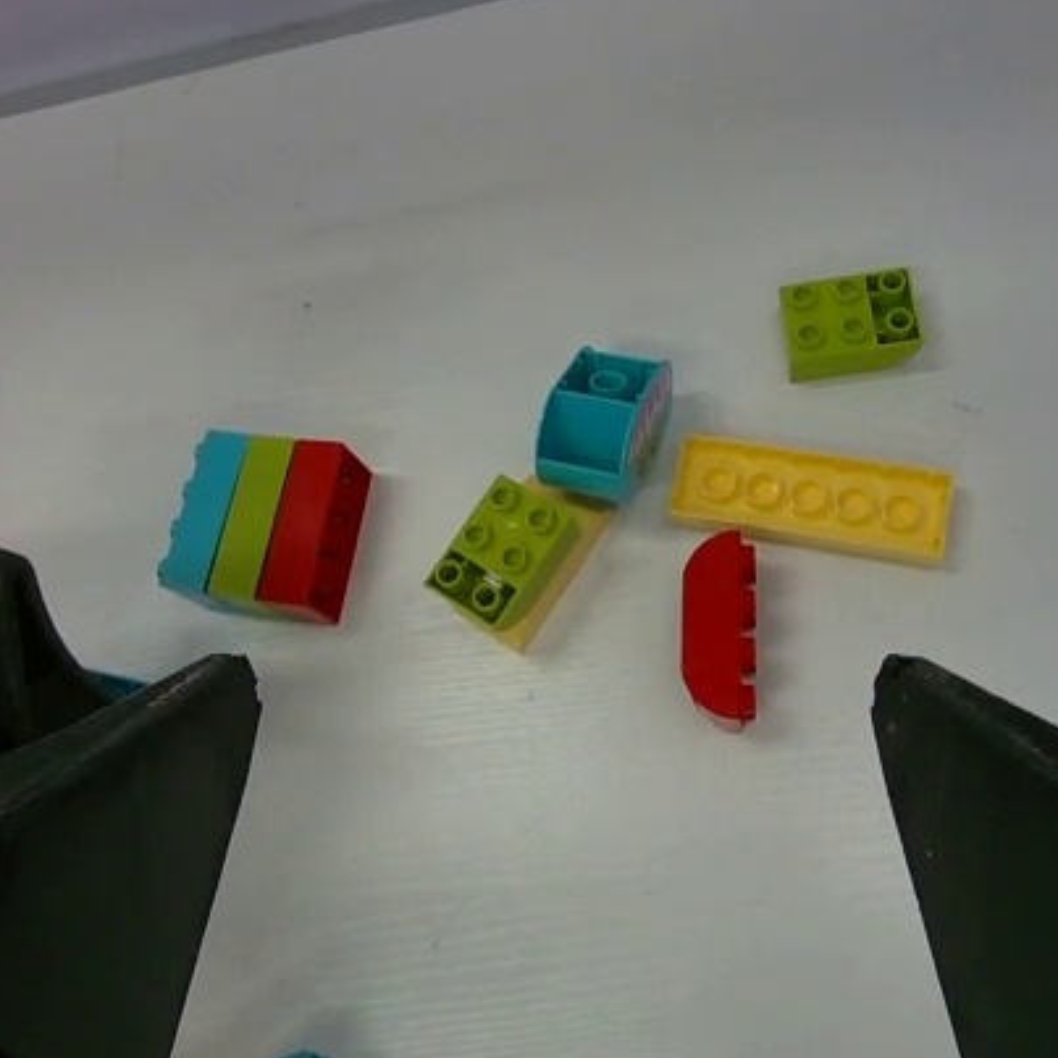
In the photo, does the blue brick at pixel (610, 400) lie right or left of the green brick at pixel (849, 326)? left
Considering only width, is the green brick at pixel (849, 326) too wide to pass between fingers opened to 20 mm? yes
